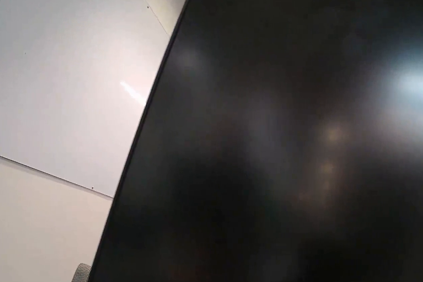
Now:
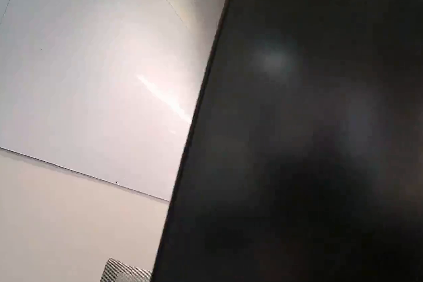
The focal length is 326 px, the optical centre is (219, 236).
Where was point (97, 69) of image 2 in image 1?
[79, 75]
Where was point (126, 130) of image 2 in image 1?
[106, 136]
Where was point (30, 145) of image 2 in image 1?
[8, 146]
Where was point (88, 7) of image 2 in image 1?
[75, 14]
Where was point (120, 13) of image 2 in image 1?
[106, 21]
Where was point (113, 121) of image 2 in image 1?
[92, 126]
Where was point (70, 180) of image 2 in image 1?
[46, 183]
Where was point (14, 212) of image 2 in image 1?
out of view
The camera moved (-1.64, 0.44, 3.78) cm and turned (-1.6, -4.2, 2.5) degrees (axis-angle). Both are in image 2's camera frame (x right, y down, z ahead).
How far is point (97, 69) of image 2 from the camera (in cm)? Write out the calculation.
Same point in image 1: (79, 75)
Lens distortion: too large to triangulate
Estimated depth ≈ 153.7 cm
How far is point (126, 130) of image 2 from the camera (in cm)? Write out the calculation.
Same point in image 1: (106, 136)
Lens distortion: small
Without the rotation = (106, 136) rotated by (1.6, 4.2, -2.5) degrees = (127, 133)
Shift in y = 133 - 130 = 3 px, too small to triangulate
Estimated depth ≈ 183.7 cm
